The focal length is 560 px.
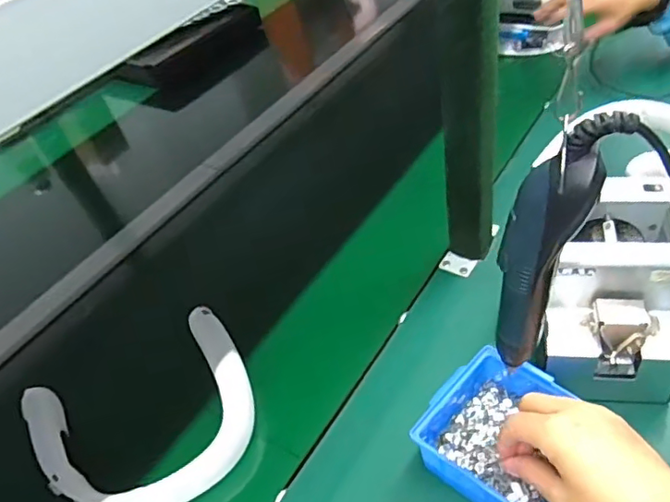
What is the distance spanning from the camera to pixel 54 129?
4.069ft

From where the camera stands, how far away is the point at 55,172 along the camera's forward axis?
125.6 cm

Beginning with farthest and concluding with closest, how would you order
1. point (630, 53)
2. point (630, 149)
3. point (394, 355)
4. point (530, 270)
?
point (630, 53)
point (630, 149)
point (394, 355)
point (530, 270)

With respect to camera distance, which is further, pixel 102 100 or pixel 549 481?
pixel 102 100

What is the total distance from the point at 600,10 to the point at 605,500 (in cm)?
80.2

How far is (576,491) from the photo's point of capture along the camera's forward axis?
375mm

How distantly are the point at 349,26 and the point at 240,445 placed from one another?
1913 millimetres

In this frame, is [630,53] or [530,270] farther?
[630,53]

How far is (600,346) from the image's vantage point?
0.488 m

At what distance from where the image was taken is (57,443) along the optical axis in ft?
1.922

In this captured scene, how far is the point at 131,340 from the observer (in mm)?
1577

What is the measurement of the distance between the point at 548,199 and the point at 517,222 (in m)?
0.029

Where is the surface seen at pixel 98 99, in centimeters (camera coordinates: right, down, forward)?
(-49.1, -31.6, 130.5)

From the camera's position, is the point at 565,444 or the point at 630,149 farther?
the point at 630,149

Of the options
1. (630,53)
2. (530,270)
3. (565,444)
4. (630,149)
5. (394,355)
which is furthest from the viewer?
(630,53)

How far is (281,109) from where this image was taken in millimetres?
1080

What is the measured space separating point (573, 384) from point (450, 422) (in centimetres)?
14.9

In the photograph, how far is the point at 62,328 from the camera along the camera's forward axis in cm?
116.7

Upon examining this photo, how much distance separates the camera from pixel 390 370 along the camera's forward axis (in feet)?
1.992

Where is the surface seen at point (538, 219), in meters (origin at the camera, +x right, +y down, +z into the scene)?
(0.117, -0.018, 0.311)

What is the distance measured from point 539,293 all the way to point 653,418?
27.7 cm

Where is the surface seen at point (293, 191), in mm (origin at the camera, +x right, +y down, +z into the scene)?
(-126, -189, 1894)

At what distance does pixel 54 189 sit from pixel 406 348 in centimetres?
94.1
